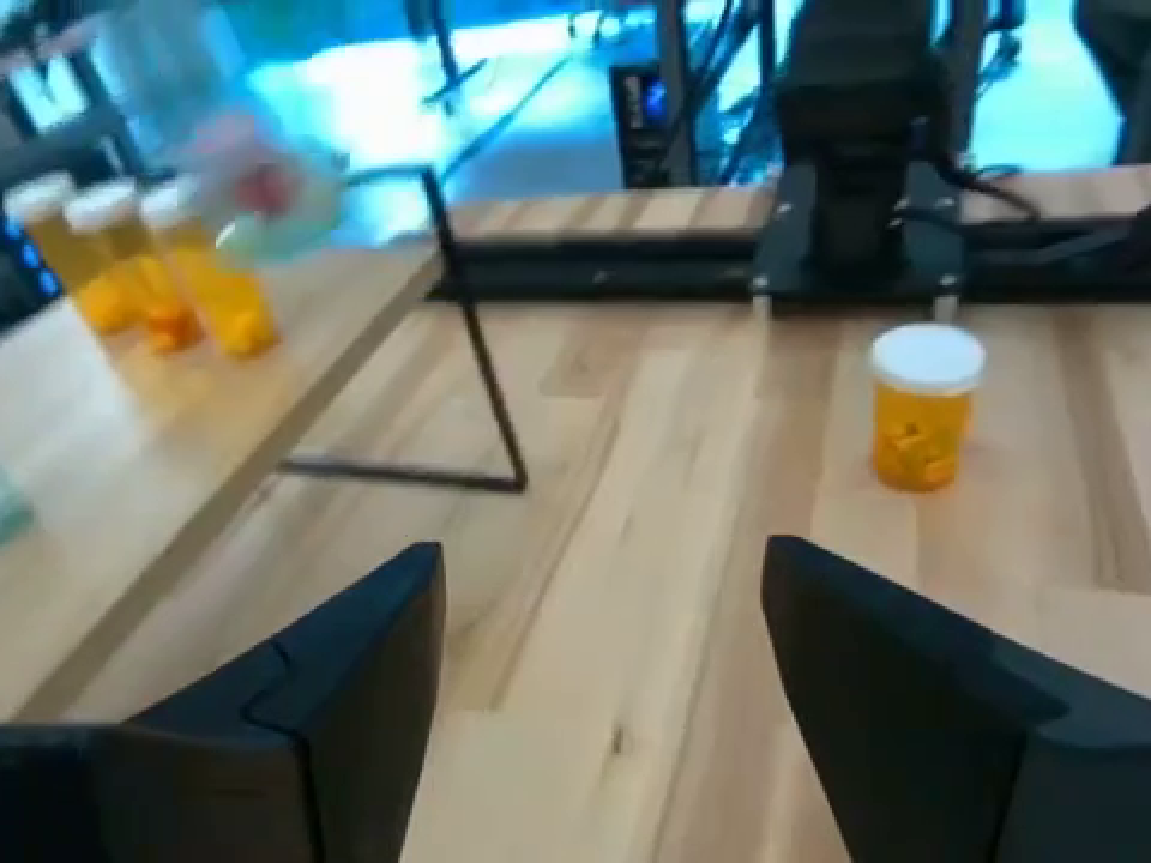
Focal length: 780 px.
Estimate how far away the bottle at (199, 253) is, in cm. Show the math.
Physical size ≈ 6.5 cm
Edge pixels: (158, 190), (262, 351)
Size in pixels = √((262 - 158)² + (351 - 190)²) = 192 px
Depth = focal length × physical size / size in pixels = 780 × 6.5 / 192 = 26.4 cm
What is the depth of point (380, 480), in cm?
45.7
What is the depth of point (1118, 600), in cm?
30.0
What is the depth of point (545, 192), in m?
2.754
